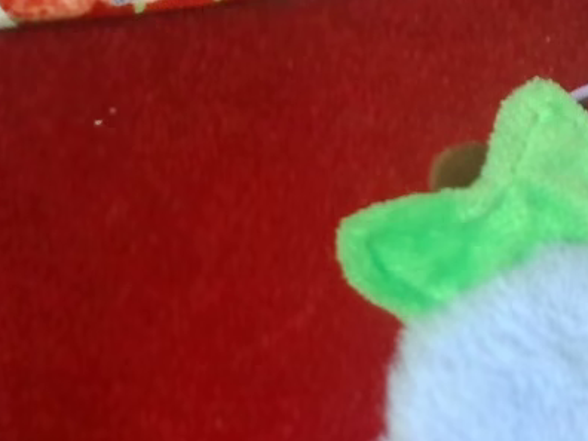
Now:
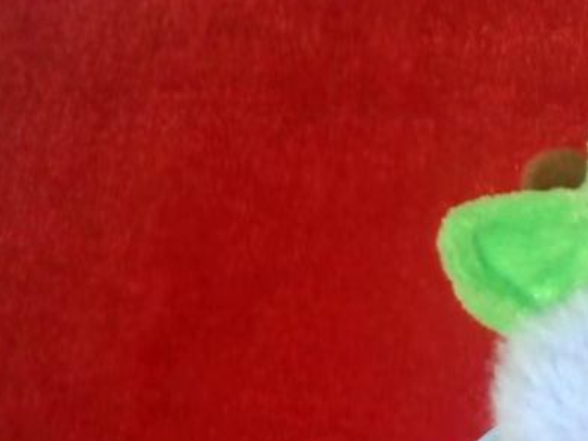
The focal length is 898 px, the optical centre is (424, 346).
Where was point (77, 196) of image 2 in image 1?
out of view
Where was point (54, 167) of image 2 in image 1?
out of view
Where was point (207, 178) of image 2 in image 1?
out of view
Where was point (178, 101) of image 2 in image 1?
out of view
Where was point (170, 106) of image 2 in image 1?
out of view
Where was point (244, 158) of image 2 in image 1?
out of view
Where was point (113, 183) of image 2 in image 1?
out of view
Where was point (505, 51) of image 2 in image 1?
out of view
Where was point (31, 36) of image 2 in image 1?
out of view
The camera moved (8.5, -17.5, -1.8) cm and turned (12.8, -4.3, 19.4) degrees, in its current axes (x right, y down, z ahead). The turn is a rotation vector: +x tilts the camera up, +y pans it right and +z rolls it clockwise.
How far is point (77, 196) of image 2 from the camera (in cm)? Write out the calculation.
Same point in image 1: out of view, so can't triangulate
Depth ≈ 28.5 cm
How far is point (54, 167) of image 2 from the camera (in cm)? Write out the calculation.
Same point in image 1: out of view, so can't triangulate
Depth ≈ 29.2 cm
